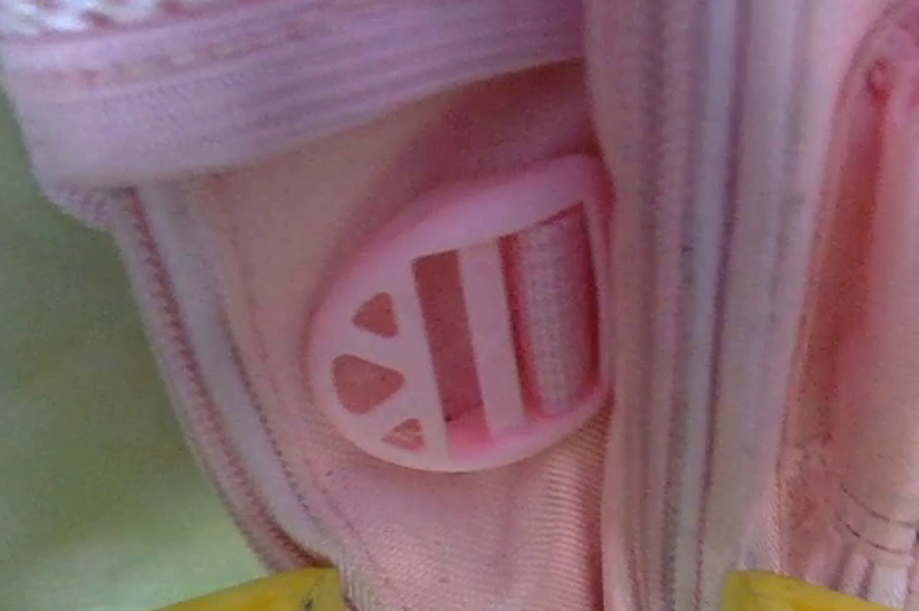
how do i move the hand so it points straight at the pink plastic buckle at (458, 348), left/right and up/down
8 millimetres to the left, then 28 millimetres up

In the approach direction, what's the distance between the fingertips and the pink backpack at (583, 252)?
12 millimetres

how much sideways and how much vertical for the gripper to target the pink backpack at (583, 252)
6 millimetres to the right, then 37 millimetres up

If we only count the gripper's forward direction, how far is the pink plastic buckle at (458, 348) from the fingertips?
5 millimetres

